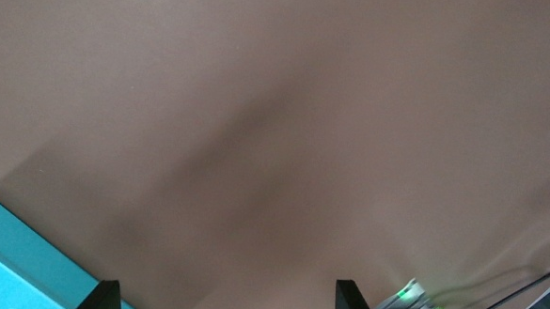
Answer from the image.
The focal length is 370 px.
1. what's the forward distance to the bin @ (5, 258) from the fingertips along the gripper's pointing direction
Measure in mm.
Around 241 mm forward.
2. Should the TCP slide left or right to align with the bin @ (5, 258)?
That's left.
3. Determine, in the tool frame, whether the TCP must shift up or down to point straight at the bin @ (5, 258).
You'd move down.
